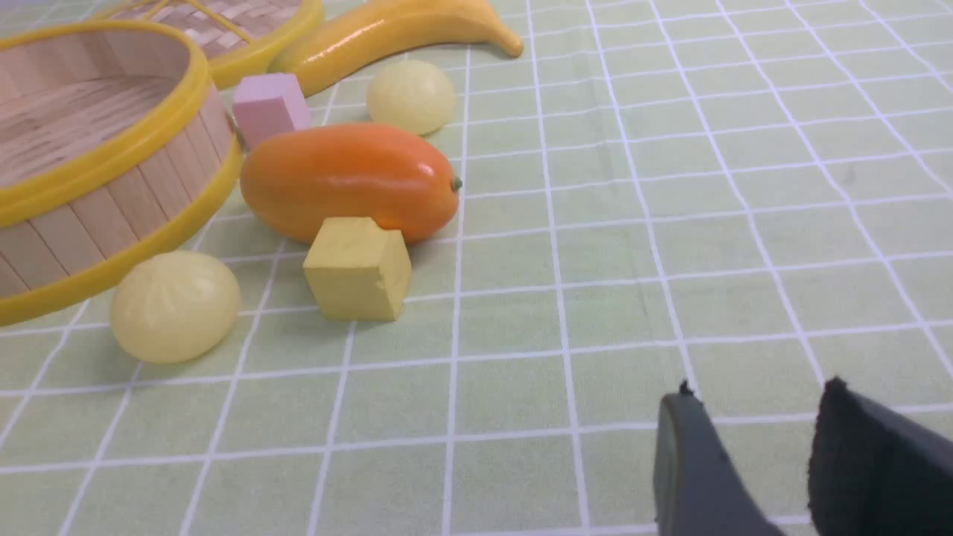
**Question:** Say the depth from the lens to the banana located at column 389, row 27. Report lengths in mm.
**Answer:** I'd say 488 millimeters.

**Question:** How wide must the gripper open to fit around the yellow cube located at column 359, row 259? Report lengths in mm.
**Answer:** That'd be about 51 millimeters.

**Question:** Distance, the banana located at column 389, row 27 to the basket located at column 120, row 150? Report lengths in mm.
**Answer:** Roughly 227 millimeters in a straight line.

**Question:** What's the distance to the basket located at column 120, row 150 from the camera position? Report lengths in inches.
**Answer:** Somewhere near 12.8 inches.

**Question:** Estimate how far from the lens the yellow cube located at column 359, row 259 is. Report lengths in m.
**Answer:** Estimated at 0.294 meters.

